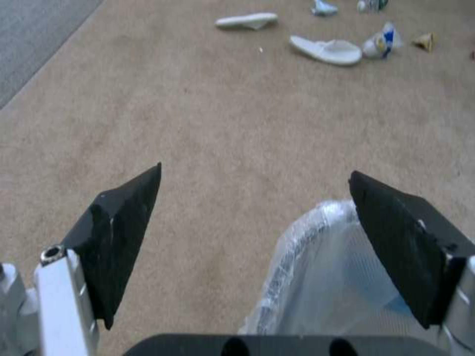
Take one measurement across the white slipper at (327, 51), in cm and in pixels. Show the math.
Real size: about 22.5 cm
Edge pixels: (298, 49), (361, 54)
Apparent size = sqrt((361 - 298)^2 + (54 - 49)^2) = 63 px
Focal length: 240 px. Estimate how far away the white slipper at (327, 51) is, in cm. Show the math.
Depth = focal length * real size / apparent size = 240 * 22.5 / 63 = 85.7 cm
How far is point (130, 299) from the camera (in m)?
0.423
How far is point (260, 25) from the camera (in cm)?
96.0
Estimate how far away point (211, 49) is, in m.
0.868
